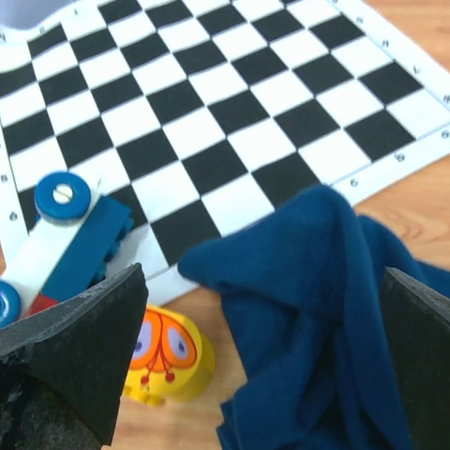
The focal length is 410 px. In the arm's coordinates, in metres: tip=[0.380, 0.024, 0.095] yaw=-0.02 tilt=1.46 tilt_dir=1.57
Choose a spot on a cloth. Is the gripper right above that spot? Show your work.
Cloth: pixel (293, 272)
Spot straight below the gripper: (278, 332)
Error right in the picture ≈ 0.010 m
Error up in the picture ≈ 0.020 m
Picture right, in the arm's axes = (cos(yaw), sin(yaw)) = (cos(-0.02), sin(-0.02)) = (1.000, -0.020)
Picture up, in the arm's axes = (-sin(yaw), cos(yaw)) = (0.020, 1.000)
Move = error right × picture right + error up × picture up = 0.010 × (1.000, -0.020) + 0.020 × (0.020, 1.000) = (0.010, 0.020) m
Target = tip + move = (0.380, 0.024) + (0.010, 0.020) = (0.390, 0.044) m
Length of the move = √(0.010² + 0.020²) = 0.022 m
Lined up (within 0.02 m)? 0.022 ≥ 0.02, so no
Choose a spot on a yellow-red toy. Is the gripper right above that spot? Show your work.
Yellow-red toy: pixel (172, 365)
Spot straight below the gripper: (278, 332)
Error right in the picture ≈ -0.048 m
Error up in the picture ≈ -0.019 m
Picture right, in the arm's axes = (cos(yaw), sin(yaw)) = (cos(-0.02), sin(-0.02)) = (1.000, -0.020)
Picture up, in the arm's axes = (-sin(yaw), cos(yaw)) = (0.020, 1.000)
Move = error right × picture right + error up × picture up = -0.048 × (1.000, -0.020) + (-0.019) × (0.020, 1.000) = (-0.048, -0.018) m
Target = tip + move = (0.380, 0.024) + (-0.048, -0.018) = (0.332, 0.006) m
Length of the move = √((-0.048)² + (-0.018)²) = 0.051 m
Lined up (within 0.02 m)? 0.051 ≥ 0.02, so no
